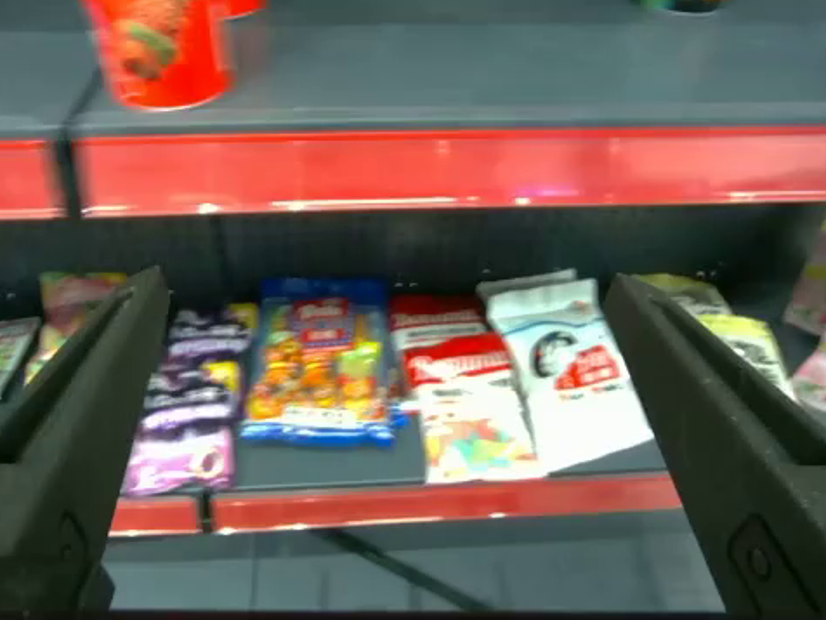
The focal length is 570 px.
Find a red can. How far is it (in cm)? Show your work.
Pixel: (158, 30)
Opposite edges: (99, 52), (222, 52)
Apparent size = 222 - 99 = 123 px
Physical size ≈ 6.4 cm
Distance from the camera = focal length × physical size / apparent size = 570 × 6.4 / 123 = 29.7 cm
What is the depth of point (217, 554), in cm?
92.9
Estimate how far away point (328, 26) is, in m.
0.394
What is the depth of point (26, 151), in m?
0.296
